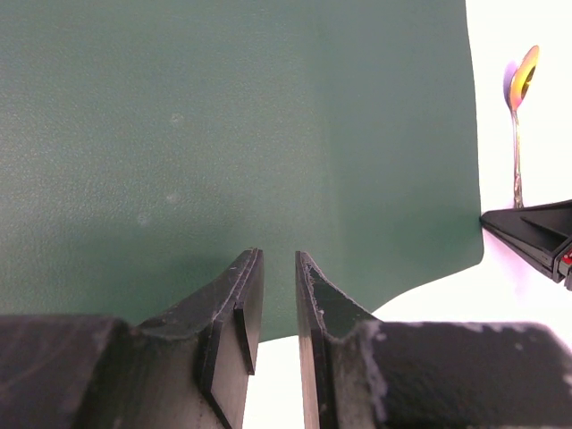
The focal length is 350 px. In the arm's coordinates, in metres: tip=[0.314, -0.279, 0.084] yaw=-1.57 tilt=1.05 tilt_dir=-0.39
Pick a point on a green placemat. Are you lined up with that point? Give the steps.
Green placemat: at (180, 134)
Going straight down, the gripper lands at: (219, 248)
Gap right in the image ≈ -0.025 m
Gap up in the image ≈ 0.065 m
Image right, in the arm's axes = (cos(yaw), sin(yaw)) = (cos(-1.57), sin(-1.57)) = (0.001, -1.000)
Image up, in the arm's axes = (-sin(yaw), cos(yaw)) = (1.000, 0.001)
Move = gap right × image right + gap up × image up = -0.025 × (0.001, -1.000) + 0.065 × (1.000, 0.001) = (0.065, 0.025) m
New position = tip + move = (0.314, -0.279) + (0.065, 0.025) = (0.379, -0.254) m
Distance to move = √(0.065² + 0.025²) = 0.070 m
Lined up (within 0.02 m)? 0.070 ≥ 0.02, so no
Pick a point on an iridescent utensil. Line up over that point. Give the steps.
Iridescent utensil: at (525, 71)
Going straight down, the gripper lands at: (219, 248)
Gap right in the image ≈ 0.344 m
Gap up in the image ≈ 0.191 m
Image right, in the arm's axes = (cos(yaw), sin(yaw)) = (cos(-1.57), sin(-1.57)) = (0.001, -1.000)
Image up, in the arm's axes = (-sin(yaw), cos(yaw)) = (1.000, 0.001)
Move = gap right × image right + gap up × image up = 0.344 × (0.001, -1.000) + 0.191 × (1.000, 0.001) = (0.191, -0.344) m
New position = tip + move = (0.314, -0.279) + (0.191, -0.344) = (0.505, -0.623) m
Distance to move = √(0.191² + (-0.344)²) = 0.393 m
Lined up to begin with (within 0.02 m)? 0.393 ≥ 0.02, so no
